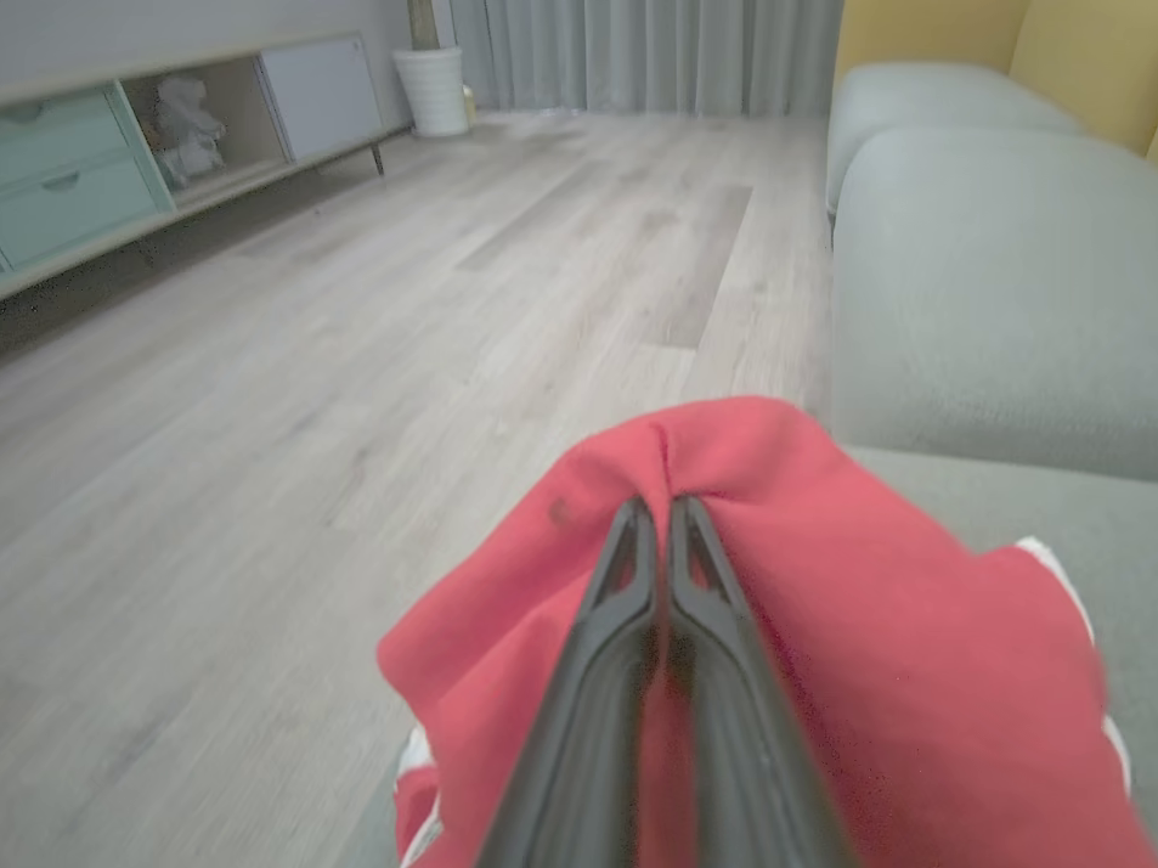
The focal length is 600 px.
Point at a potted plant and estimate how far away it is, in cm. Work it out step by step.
Position in the image: (429, 65)
Opposite edges: (398, 71), (460, 64)
Span in the image = √((460 - 398)² + (71 - 64)²) = 62 px
True span ≈ 29.2 cm
Depth = focal length · true span / span in the image = 600 · 29.2 / 62 = 282.6 cm
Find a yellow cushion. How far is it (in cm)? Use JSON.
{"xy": [1103, 46], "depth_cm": 140.5}
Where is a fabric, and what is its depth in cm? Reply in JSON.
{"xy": [1082, 330], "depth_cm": 54.1}
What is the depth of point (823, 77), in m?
3.058
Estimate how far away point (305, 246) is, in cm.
177.4
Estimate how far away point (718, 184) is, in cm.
219.2
